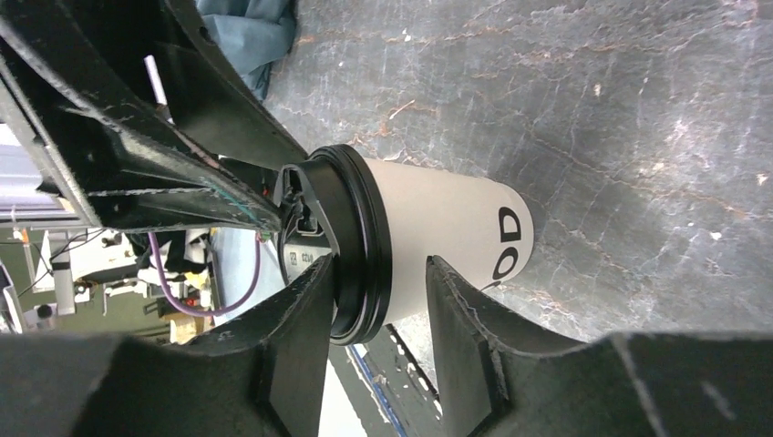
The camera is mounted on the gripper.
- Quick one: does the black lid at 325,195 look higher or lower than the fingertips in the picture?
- Higher
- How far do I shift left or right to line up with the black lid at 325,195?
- Left 2.0 centimeters
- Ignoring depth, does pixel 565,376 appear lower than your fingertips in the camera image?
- Yes
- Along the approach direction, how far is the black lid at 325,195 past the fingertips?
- ~1.9 centimeters
